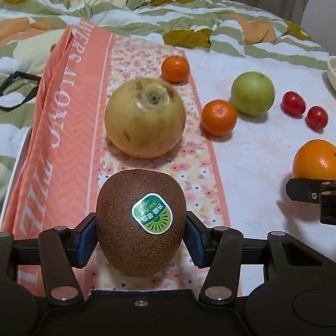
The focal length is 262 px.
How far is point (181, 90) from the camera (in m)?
0.307
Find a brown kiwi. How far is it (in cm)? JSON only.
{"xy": [138, 219], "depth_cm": 12.3}
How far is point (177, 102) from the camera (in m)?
0.213
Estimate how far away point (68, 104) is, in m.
0.277
